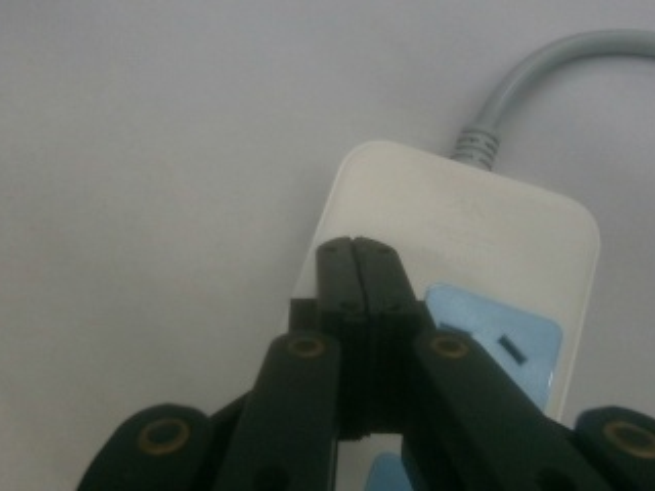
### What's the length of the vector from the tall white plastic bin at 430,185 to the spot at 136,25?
No tall white plastic bin visible.

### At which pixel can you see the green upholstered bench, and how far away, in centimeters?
Can't see any green upholstered bench.

### Quick one: depth of the spot at 72,254?
About 14.3 cm.

### which is nearer, the spot at 66,21 or the power strip at 494,219
The power strip at 494,219.

